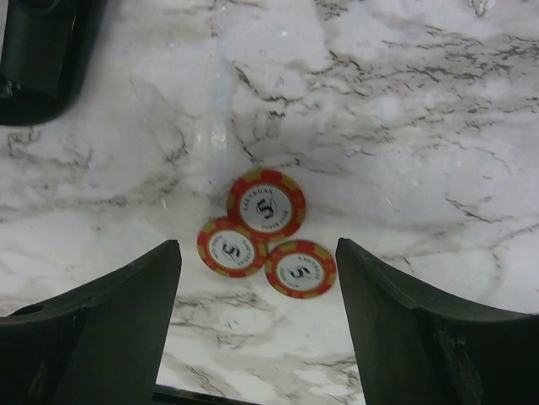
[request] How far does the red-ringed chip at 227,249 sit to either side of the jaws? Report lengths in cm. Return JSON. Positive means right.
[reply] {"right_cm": -1.8}
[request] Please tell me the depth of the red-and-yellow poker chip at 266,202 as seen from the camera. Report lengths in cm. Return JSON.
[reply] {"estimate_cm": 16.5}
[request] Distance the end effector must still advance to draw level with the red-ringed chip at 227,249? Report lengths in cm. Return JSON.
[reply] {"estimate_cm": 1.9}
